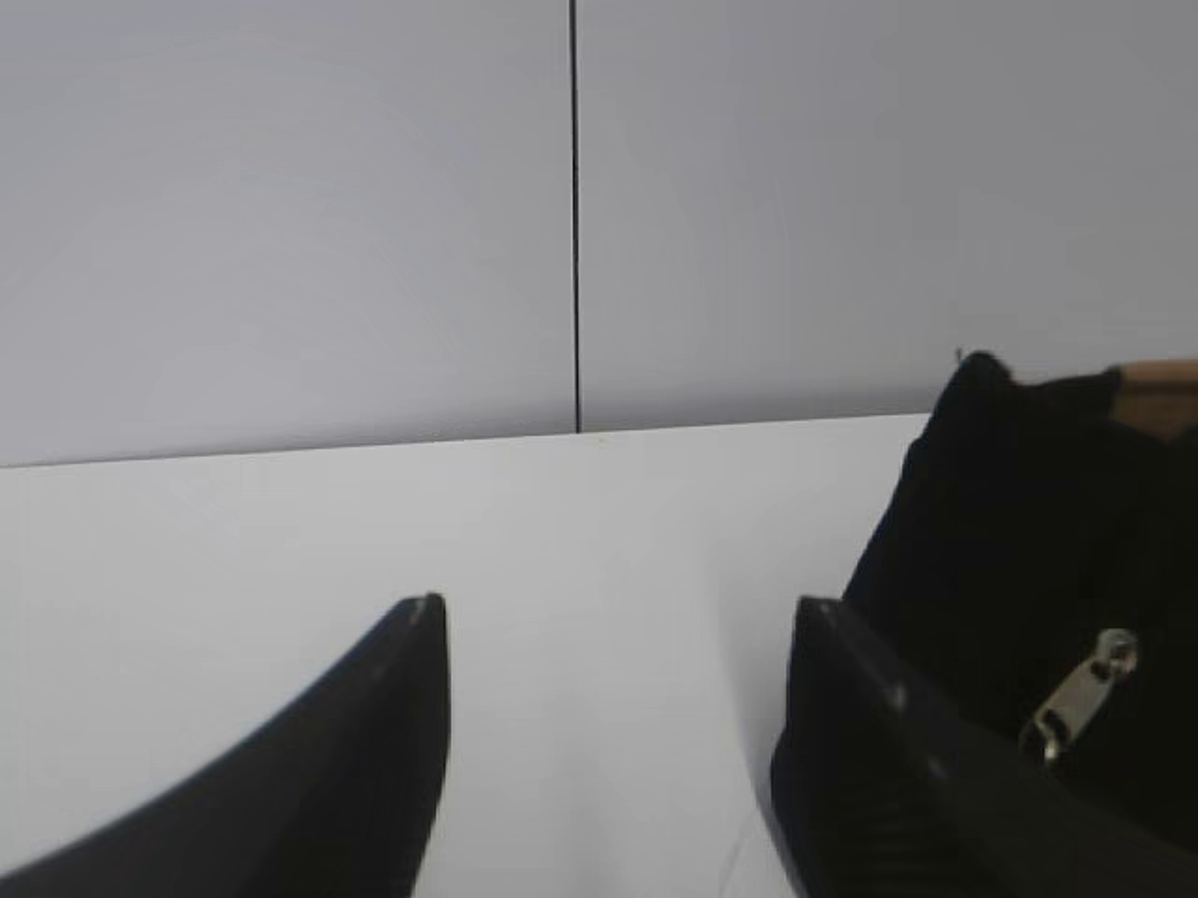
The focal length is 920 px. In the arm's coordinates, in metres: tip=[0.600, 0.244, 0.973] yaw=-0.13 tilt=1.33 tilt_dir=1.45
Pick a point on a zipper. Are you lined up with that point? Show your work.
Zipper: at (1086, 695)
Where the gripper would land, going straight down: below the image
Error right in the image ≈ 0.097 m
Error up in the image ≈ 0.049 m
Image right, in the arm's axes = (cos(yaw), sin(yaw)) = (cos(-0.13), sin(-0.13)) = (0.992, -0.130)
Image up, in the arm's axes = (-sin(yaw), cos(yaw)) = (0.130, 0.992)
Move = error right * image right + error up * image up = 0.097 * (0.992, -0.130) + 0.049 * (0.130, 0.992) = (0.103, 0.036) m
Target = tip + move = (0.600, 0.244) + (0.103, 0.036) = (0.703, 0.280) m
Length of the move = sqrt(0.103^2 + 0.036^2) = 0.109 m
Lined up (within 0.02 m)? 0.109 >= 0.02, so no
